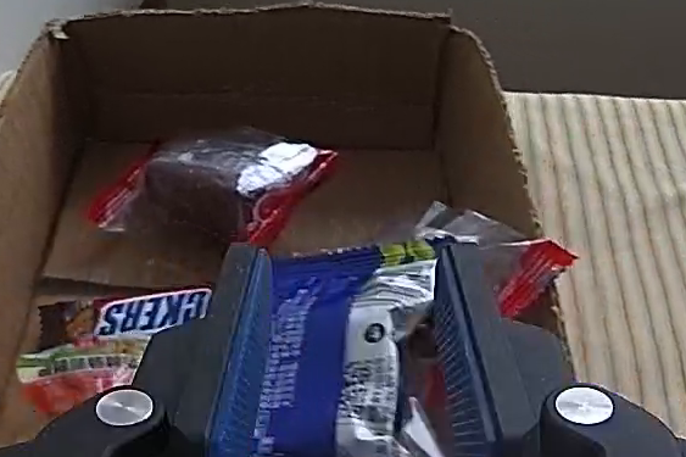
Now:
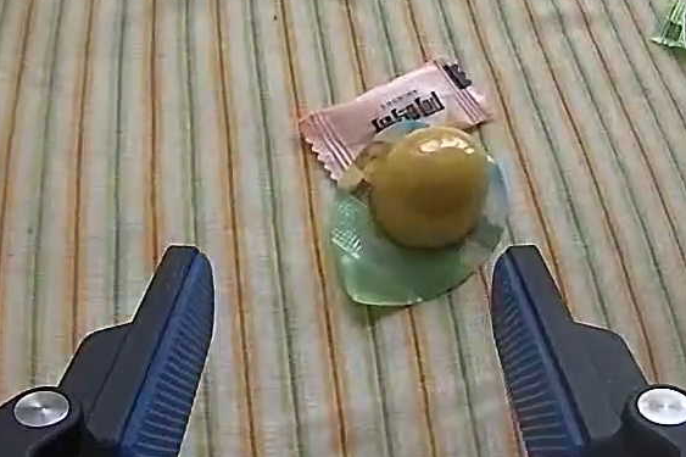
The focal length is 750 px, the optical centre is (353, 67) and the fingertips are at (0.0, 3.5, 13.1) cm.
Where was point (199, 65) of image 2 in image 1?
[683, 257]
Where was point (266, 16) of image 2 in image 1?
out of view
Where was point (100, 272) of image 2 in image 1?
[658, 401]
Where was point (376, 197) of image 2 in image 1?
out of view
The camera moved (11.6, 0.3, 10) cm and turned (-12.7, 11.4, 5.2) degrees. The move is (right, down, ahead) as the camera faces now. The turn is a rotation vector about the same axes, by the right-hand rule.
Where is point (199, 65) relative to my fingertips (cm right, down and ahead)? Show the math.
In image 1: (683, 257)
Lens distortion: too large to triangulate
Depth by eye ≈ 19.4 cm
Right of the camera = (x − centre x) × depth ÷ focal length = (199 − 353) × 19.4 ÷ 750 = -4.0 cm
Down from the camera = (y − centre y) × depth ÷ focal length = (65 − 67) × 19.4 ÷ 750 = -0.1 cm
Offset = (right, down, depth) − fingertips = (-4.0, -0.1, 19.4) − (0.0, 3.5, 13.1) = (-4.0, -3.6, 6.3) cm
Between the fingers? no
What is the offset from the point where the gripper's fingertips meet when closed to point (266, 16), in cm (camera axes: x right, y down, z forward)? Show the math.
In image 1: out of view, so can't triangulate
Depth by eye ≈ 20.8 cm
Right of the camera = (x − centre x) × depth ÷ focal length = (266 − 353) × 20.8 ÷ 750 = -2.4 cm
Down from the camera = (y − centre y) × depth ÷ focal length = (16 − 67) × 20.8 ÷ 750 = -1.4 cm
Offset = (right, down, depth) − fingertips = (-2.4, -1.4, 20.8) − (0.0, 3.5, 13.1) = (-2.4, -4.9, 7.7) cm
Between the fingers? no
